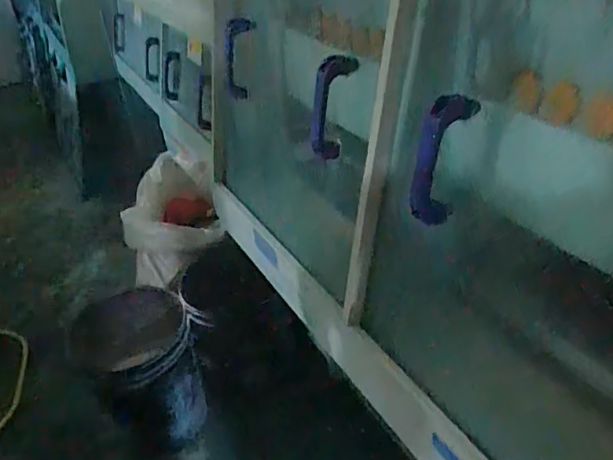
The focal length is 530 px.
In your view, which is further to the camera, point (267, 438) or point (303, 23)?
point (267, 438)

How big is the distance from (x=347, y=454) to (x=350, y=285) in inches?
12.45

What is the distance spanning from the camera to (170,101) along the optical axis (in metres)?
1.709

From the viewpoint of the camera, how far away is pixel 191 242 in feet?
4.884

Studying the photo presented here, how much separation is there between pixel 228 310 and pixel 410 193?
0.739 metres

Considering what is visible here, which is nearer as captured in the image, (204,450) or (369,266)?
(369,266)

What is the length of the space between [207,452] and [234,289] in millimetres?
371

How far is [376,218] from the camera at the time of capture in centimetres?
74.0

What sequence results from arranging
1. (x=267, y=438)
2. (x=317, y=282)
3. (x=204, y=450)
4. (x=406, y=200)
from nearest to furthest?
(x=406, y=200) → (x=317, y=282) → (x=267, y=438) → (x=204, y=450)

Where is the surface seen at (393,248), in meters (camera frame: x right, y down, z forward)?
(0.125, 0.027, 0.759)

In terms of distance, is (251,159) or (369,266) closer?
(369,266)

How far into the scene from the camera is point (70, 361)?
122.0 cm

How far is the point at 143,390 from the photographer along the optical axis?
123.0 centimetres

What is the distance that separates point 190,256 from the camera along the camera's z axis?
1.470 metres

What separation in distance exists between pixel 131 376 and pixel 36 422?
22.8 centimetres

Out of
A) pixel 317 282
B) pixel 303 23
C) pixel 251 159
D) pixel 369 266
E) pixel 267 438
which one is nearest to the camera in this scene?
pixel 303 23

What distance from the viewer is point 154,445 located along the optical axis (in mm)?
1241

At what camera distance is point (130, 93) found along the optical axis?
1.781 metres

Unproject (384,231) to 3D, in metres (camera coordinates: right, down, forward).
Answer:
(0.110, 0.002, 0.745)

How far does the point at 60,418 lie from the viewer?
121.6cm

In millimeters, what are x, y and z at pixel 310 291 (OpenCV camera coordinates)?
(6, 105, 905)

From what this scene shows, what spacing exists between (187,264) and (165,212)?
0.300 metres

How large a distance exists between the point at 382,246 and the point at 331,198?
1.831 ft
